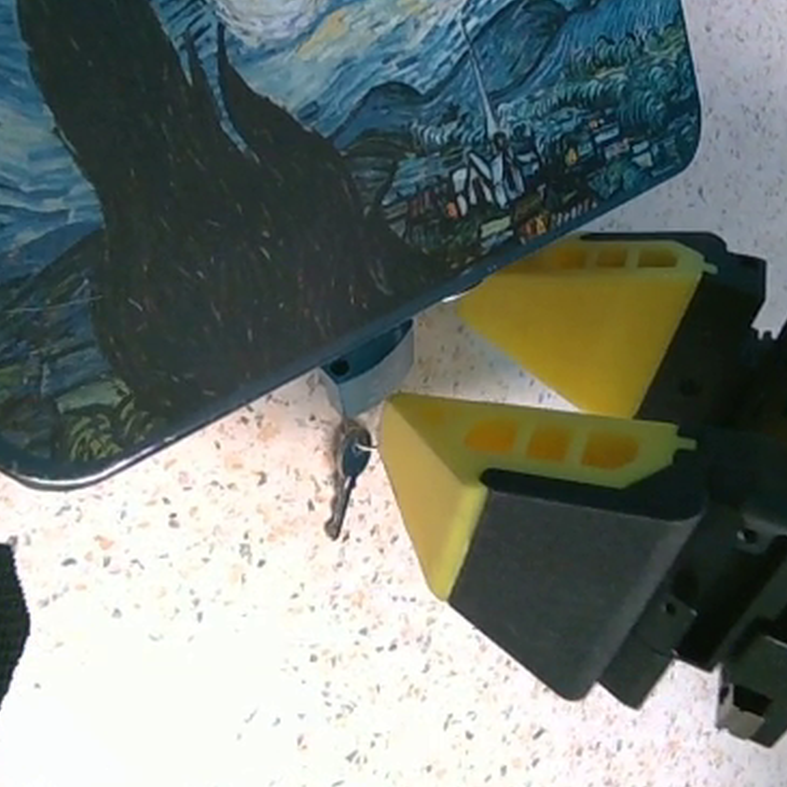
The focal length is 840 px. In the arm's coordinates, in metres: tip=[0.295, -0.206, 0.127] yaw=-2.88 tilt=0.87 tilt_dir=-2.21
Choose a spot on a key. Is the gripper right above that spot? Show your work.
Key: pixel (354, 445)
Where the gripper would land: (224, 511)
Offset right in the image: about 0.076 m
Offset up in the image: about -0.007 m (measured in the arm's xy plane; from this camera angle, the point appears above the landing spot)
Image right, in the arm's axes = (cos(yaw), sin(yaw)) = (cos(-2.88), sin(-2.88)) = (-0.966, -0.259)
Image up, in the arm's axes = (-sin(yaw), cos(yaw)) = (0.259, -0.966)
Move = offset right * image right + offset up * image up = 0.076 * (-0.966, -0.259) + (-0.007) * (0.259, -0.966) = (-0.075, -0.013) m
Target = tip + move = (0.295, -0.206) + (-0.075, -0.013) = (0.220, -0.219) m
Distance to move = sqrt((-0.075)^2 + (-0.013)^2) = 0.076 m
Lined up (within 0.02 m)? 0.076 >= 0.02, so no
